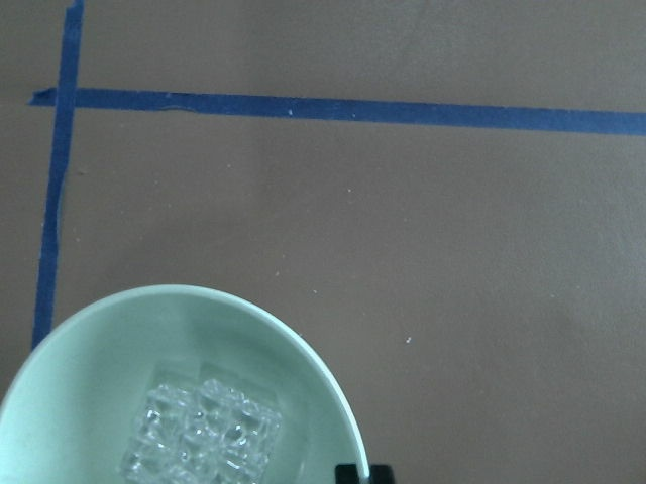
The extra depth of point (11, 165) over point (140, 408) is 33 millimetres.
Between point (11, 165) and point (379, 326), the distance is 199 millimetres.
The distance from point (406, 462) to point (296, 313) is 85 millimetres.
